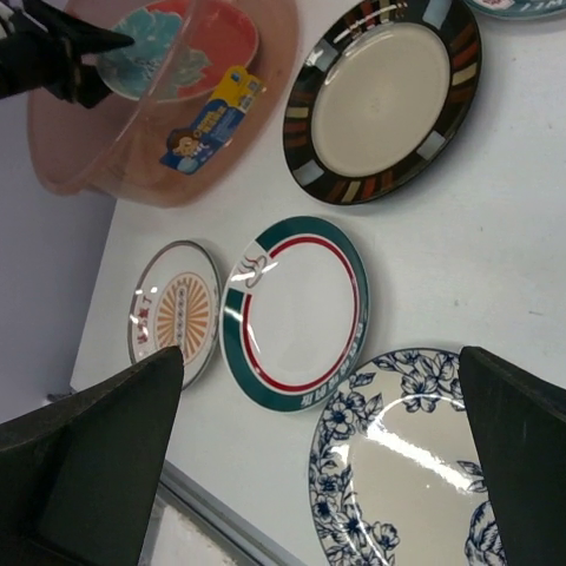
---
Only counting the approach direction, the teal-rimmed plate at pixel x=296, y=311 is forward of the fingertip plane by 222 mm.
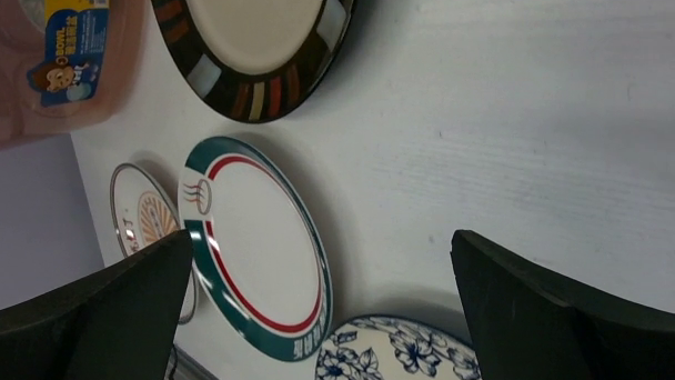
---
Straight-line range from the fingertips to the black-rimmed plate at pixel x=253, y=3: 209 mm.
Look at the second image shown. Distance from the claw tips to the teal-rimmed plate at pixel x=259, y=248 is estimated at 246 mm.
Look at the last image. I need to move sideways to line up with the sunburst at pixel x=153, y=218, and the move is 202 mm left.
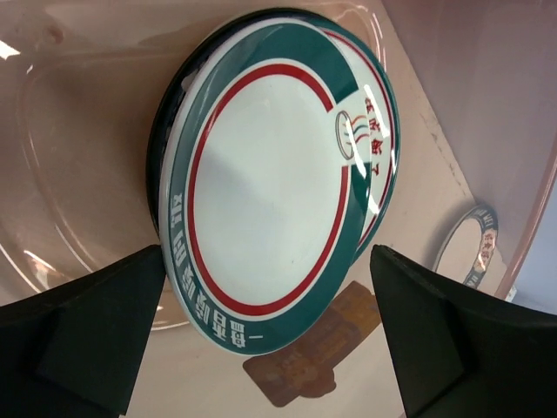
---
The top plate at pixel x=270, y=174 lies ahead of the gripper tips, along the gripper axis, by 85 mm.
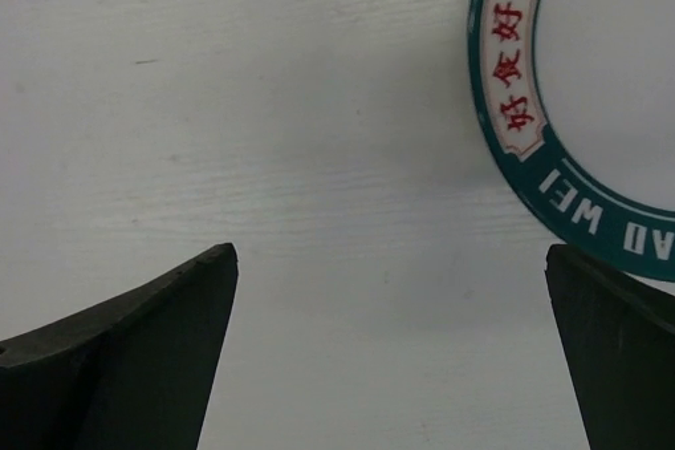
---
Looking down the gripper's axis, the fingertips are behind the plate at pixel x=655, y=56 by 93 mm.
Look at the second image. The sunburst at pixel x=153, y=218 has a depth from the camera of 524 mm.
